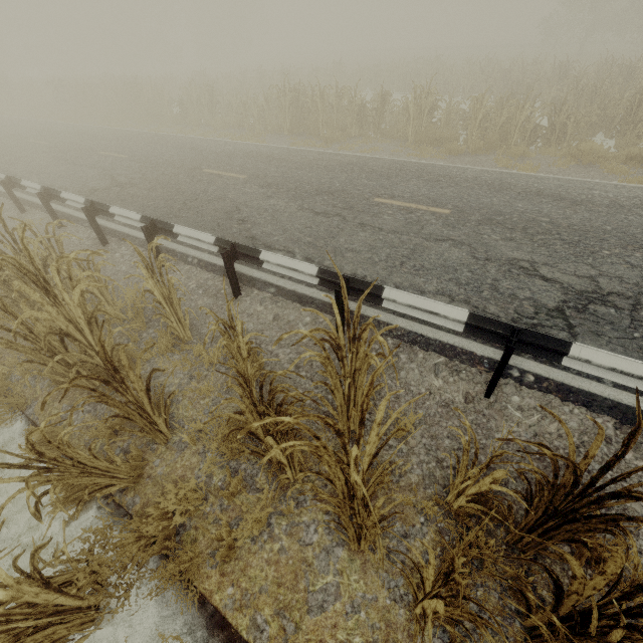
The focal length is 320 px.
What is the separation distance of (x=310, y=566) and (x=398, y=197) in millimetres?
7295

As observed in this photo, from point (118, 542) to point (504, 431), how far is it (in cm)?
391

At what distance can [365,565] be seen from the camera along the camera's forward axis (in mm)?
2680

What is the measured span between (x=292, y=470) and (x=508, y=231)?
5833 mm

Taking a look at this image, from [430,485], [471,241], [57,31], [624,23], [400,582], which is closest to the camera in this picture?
[400,582]

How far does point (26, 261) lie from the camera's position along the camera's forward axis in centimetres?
479

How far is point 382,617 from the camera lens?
2443 millimetres

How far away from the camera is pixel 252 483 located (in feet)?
10.6

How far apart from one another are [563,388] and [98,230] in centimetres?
875

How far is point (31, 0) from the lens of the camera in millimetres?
33469

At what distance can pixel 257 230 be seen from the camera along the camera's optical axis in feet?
22.6

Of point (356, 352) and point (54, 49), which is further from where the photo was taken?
point (54, 49)

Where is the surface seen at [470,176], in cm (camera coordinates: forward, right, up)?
(862, 400, 389)

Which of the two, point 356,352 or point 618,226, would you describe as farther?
point 618,226

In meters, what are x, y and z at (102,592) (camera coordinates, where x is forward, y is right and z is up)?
(2.63, -1.79, -2.22)

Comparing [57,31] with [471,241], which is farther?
[57,31]

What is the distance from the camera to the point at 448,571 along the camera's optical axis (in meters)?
1.65

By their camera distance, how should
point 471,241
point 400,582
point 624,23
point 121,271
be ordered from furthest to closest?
point 624,23
point 121,271
point 471,241
point 400,582

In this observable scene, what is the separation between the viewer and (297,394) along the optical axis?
7.63ft

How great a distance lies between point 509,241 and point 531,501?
15.6ft

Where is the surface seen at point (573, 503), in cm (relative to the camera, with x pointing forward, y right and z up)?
(202, 158, -115)

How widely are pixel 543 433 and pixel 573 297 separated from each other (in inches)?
92.9
